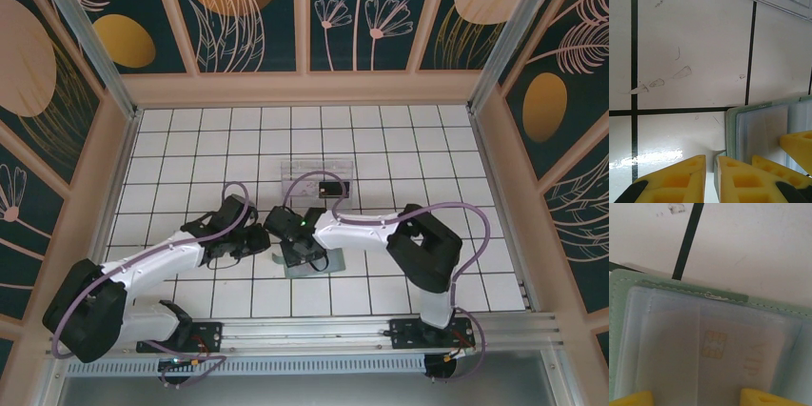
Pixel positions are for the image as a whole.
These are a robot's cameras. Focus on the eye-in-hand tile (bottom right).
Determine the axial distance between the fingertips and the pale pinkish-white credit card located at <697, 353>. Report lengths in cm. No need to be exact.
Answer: 1
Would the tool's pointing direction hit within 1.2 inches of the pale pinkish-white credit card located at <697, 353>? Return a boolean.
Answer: True
